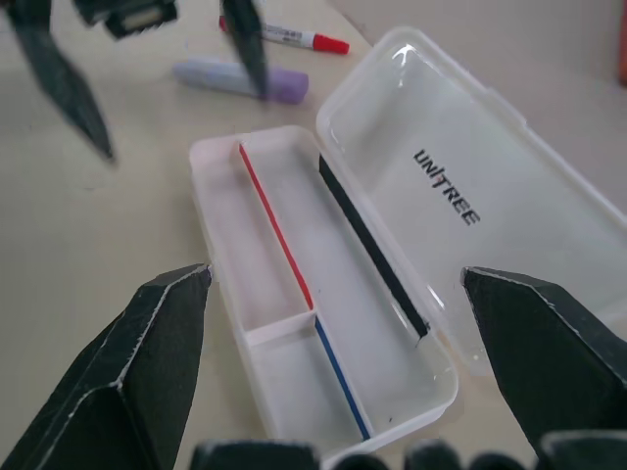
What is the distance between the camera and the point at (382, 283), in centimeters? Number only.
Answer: 22
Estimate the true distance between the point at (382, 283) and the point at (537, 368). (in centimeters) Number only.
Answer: 14
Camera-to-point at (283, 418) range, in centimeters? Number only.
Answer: 18
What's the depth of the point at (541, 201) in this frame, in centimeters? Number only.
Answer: 16
